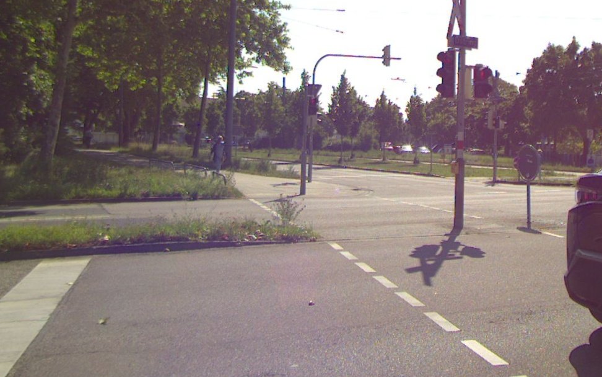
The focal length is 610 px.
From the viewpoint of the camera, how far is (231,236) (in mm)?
8336

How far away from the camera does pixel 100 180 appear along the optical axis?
53.6 ft

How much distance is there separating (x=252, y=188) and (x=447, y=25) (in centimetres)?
912

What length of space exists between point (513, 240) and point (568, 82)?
52.1m

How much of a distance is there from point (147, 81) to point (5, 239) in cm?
4697

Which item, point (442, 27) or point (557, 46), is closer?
point (442, 27)

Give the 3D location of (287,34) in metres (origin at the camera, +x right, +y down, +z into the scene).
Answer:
(-0.74, -8.55, 34.86)

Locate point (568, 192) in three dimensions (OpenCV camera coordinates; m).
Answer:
(1.72, 0.03, 3.81)

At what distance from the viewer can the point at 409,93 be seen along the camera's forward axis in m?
53.2

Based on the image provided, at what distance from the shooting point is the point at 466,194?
17546 millimetres

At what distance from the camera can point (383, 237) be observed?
8769mm

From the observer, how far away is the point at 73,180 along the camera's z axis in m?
16.3

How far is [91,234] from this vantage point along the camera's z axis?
7789mm

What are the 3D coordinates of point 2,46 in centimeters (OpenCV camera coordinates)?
(-1273, -585, 2686)

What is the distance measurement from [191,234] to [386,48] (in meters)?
20.3

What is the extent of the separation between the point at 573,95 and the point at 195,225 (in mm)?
58090

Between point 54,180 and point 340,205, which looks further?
point 54,180

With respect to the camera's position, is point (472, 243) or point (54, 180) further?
point (54, 180)

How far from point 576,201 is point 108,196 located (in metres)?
13.6

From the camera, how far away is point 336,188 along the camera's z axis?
19185 mm

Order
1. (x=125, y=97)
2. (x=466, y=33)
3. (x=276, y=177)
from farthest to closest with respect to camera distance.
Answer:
(x=125, y=97), (x=276, y=177), (x=466, y=33)

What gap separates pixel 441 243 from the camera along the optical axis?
839 centimetres

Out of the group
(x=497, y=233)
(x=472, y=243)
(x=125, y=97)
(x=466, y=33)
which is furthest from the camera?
(x=125, y=97)
